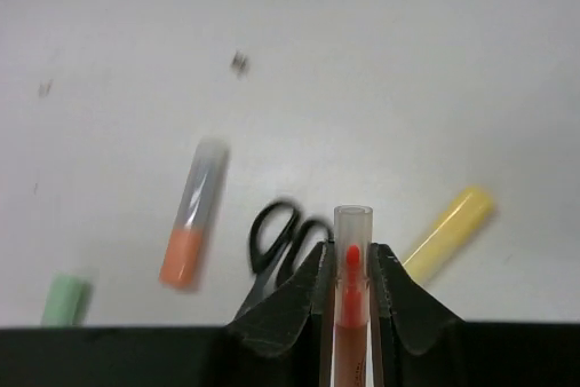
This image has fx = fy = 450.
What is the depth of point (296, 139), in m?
0.35
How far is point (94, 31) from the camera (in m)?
0.41
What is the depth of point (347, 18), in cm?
36.8
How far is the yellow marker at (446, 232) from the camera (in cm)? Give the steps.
True size ~ 2.3 cm
Edge pixels: (435, 222), (460, 245)
Size in the image = sqrt((460 - 435)**2 + (245 - 222)**2) = 34 px
Distance from the camera = focal length * true size / size in the image = 450 * 2.3 / 34 = 30.4 cm
